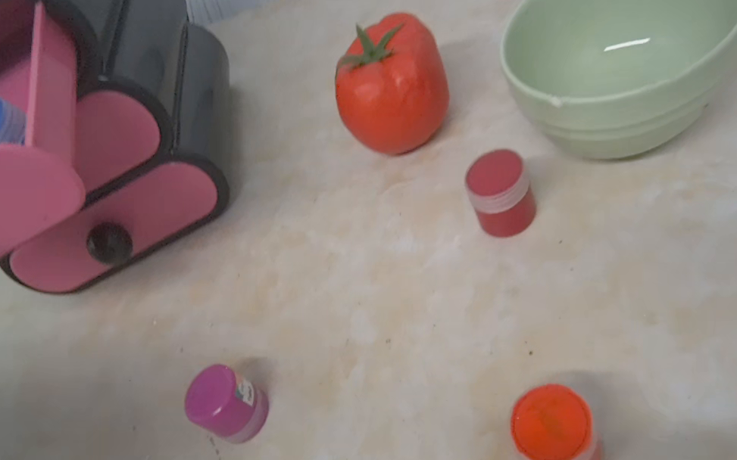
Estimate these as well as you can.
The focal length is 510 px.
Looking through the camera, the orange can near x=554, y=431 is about 0.175 metres away.
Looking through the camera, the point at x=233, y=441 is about 0.274 metres away.
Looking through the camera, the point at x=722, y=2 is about 0.242 metres away.
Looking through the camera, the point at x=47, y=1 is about 0.325 metres away.
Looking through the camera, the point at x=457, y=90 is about 0.365 metres away.
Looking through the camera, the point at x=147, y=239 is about 0.405 metres away.
